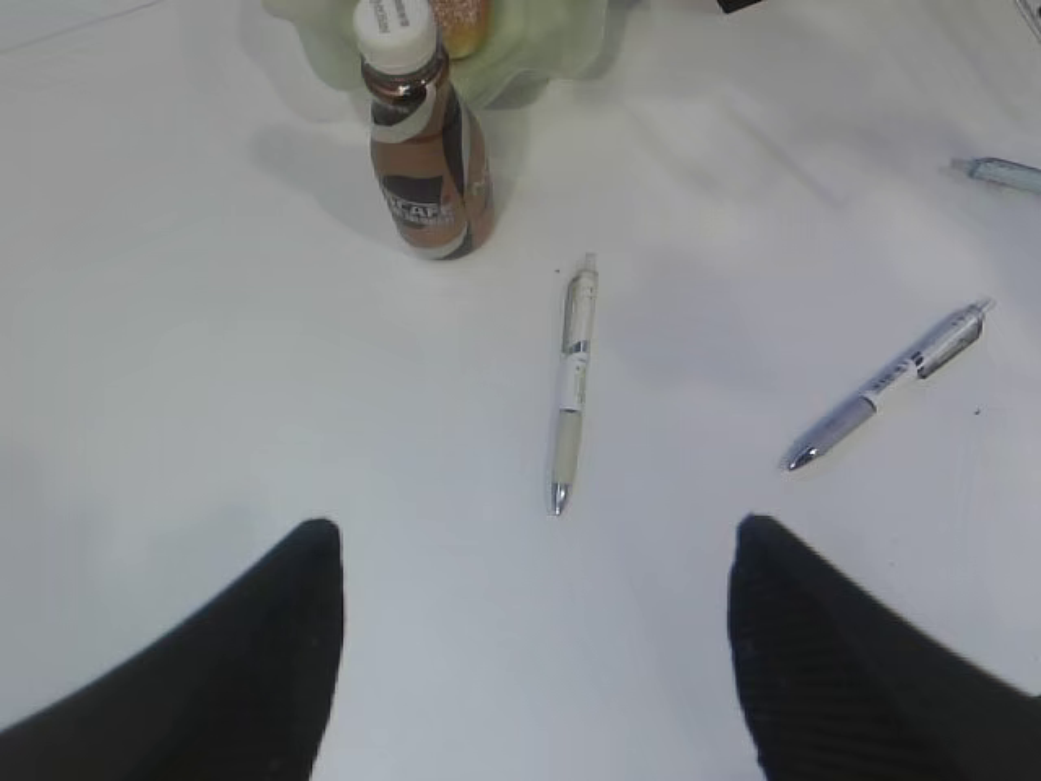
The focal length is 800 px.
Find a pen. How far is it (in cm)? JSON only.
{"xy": [960, 329], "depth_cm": 42.5}
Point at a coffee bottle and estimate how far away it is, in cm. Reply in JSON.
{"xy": [428, 139], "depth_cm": 36.2}
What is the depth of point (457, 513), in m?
0.412
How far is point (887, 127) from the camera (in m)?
0.478
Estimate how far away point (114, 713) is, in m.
0.071
